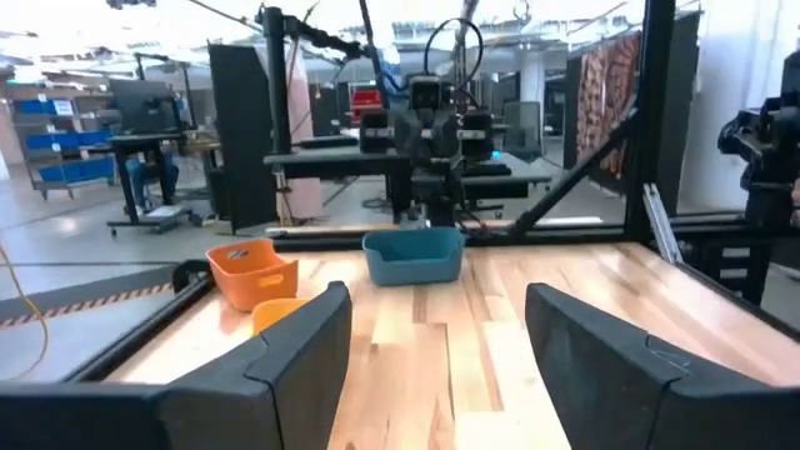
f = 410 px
Q1. What's the teal basket at [423, 245]'s width?
A1. 14.2cm, roughly.

Q2. If I'm looking through this camera, how far away is the teal basket at [423, 245]?
A2. 68.1cm or so.

Q3. How far is the orange basket at [254, 275] from me, looking through this camera?
A3. Estimated at 52.6cm.

